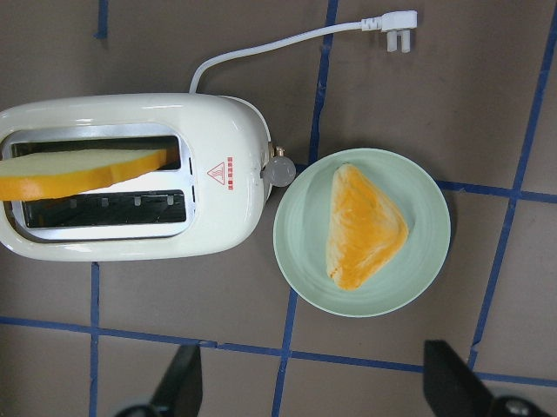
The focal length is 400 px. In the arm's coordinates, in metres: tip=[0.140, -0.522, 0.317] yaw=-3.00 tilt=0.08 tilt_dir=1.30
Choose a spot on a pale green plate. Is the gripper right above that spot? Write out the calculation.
Pale green plate: at (300, 230)
Spot straight below the gripper: (299, 215)
Gap right in the picture ~ 0.000 m
Gap up in the picture ~ -0.018 m
Picture right, in the arm's axes = (cos(yaw), sin(yaw)) = (cos(-3.00), sin(-3.00)) = (-0.990, -0.141)
Picture up, in the arm's axes = (-sin(yaw), cos(yaw)) = (0.141, -0.990)
Move = gap right * picture right + gap up * picture up = 0.000 * (-0.990, -0.141) + (-0.018) * (0.141, -0.990) = (-0.003, 0.018) m
Goal = tip + move = (0.140, -0.522) + (-0.003, 0.018) = (0.137, -0.504) m
Distance to move = sqrt((-0.003)**2 + 0.018**2) = 0.018 m
Lined up (within 0.02 m)? 0.018 < 0.02, so yes
